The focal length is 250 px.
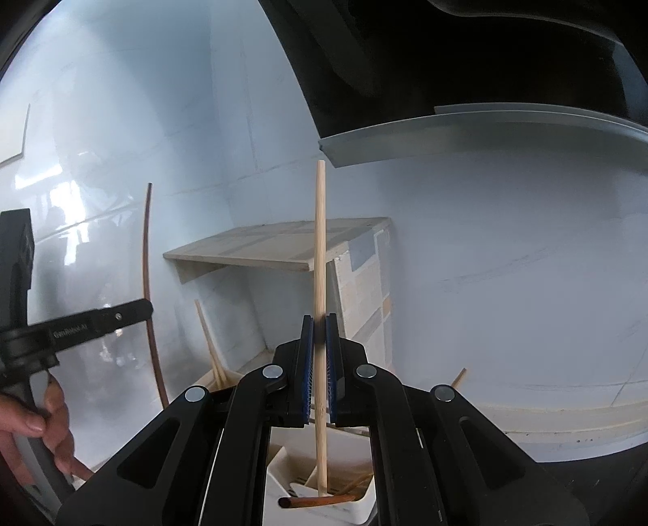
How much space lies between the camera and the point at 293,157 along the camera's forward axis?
31.0 cm

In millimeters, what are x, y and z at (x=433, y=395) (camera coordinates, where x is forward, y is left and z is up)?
(64, -34, -40)

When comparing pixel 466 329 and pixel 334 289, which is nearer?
pixel 334 289

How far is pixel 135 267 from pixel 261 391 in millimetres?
343

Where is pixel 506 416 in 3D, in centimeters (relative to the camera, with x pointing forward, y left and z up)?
(23.6, -26.8, -22.3)

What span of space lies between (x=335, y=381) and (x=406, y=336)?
0.26 m

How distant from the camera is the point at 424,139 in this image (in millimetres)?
147

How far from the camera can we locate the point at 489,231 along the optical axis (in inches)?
8.22

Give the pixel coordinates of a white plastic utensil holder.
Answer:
(357, 506)

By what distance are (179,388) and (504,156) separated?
0.56m

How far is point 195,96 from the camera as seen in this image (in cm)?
32.7

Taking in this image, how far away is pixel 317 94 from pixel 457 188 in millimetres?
159

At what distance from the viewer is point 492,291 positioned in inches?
8.83

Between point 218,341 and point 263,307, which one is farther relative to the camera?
point 263,307

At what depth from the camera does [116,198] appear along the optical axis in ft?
0.83

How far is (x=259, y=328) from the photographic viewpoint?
0.50 m

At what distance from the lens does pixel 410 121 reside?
0.14 m

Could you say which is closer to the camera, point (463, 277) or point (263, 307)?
point (463, 277)

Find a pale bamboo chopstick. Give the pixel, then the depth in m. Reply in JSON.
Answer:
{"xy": [319, 243], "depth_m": 0.132}
